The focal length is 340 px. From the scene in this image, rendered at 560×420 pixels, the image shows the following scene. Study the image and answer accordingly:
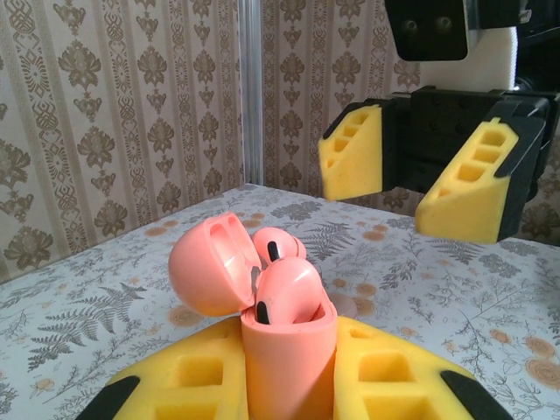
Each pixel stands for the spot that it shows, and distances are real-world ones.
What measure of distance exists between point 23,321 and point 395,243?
0.560 metres

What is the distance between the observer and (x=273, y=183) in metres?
0.977

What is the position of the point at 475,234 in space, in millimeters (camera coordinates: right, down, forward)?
(87, 11, 153)

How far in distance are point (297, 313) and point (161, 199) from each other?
0.724m

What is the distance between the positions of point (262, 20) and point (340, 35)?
8.44 inches

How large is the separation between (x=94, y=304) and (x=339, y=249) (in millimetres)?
377

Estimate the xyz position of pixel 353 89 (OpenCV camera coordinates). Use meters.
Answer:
(0.157, -0.272, 0.764)

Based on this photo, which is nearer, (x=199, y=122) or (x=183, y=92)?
(x=183, y=92)

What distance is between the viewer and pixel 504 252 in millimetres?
577

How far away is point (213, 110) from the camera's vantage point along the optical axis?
0.826 meters

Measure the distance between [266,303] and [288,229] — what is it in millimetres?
588

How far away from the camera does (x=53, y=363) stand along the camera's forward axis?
0.352 m

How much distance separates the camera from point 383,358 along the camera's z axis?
70 mm

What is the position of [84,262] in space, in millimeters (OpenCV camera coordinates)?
(-319, 83, 544)

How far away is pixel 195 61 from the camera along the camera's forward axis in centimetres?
74.8

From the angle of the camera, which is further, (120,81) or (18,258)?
(120,81)

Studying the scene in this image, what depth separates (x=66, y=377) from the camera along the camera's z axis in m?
0.336

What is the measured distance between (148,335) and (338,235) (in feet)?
1.214

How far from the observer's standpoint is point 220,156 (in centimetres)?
87.8

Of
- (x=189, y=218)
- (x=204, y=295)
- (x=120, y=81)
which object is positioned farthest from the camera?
(x=189, y=218)

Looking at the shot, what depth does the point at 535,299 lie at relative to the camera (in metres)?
0.456

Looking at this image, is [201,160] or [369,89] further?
[201,160]

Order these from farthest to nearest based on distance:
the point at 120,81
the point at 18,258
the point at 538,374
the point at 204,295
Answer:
the point at 120,81 → the point at 18,258 → the point at 538,374 → the point at 204,295
